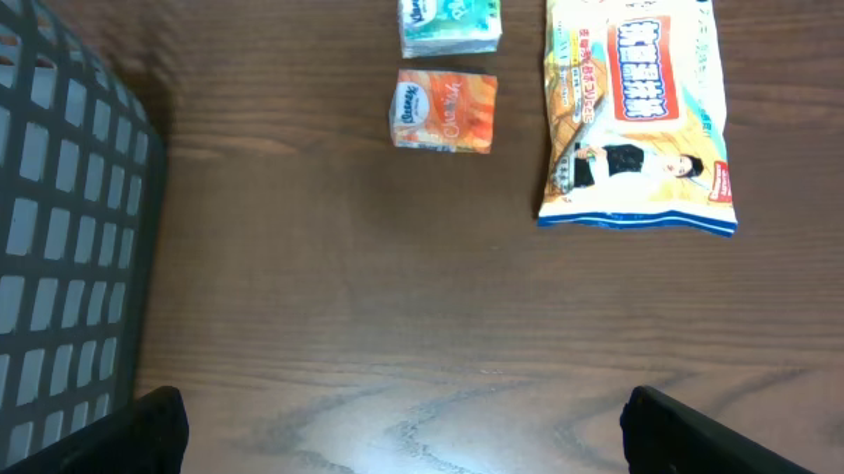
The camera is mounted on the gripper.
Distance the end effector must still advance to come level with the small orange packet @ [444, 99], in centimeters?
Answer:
27.3
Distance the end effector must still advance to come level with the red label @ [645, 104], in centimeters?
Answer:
25.3
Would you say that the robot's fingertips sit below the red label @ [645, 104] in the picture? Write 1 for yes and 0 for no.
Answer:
1
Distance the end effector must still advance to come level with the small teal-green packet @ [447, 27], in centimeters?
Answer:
30.1
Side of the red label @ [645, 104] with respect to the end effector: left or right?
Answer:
right
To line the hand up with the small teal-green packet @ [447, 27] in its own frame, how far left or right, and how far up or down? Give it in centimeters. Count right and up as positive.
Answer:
3.5, 7.5
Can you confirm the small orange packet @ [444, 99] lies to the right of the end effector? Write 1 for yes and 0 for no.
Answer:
1
